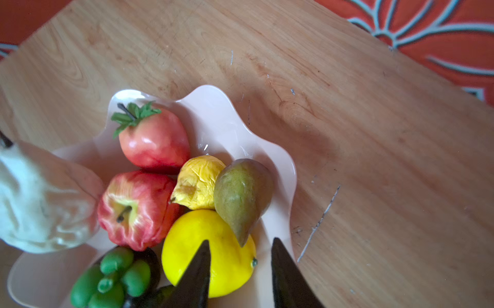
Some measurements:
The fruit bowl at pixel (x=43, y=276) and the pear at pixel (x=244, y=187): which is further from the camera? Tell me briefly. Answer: The fruit bowl is more distant.
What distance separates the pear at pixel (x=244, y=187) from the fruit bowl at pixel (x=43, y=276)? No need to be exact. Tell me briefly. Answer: Close to 8 in.
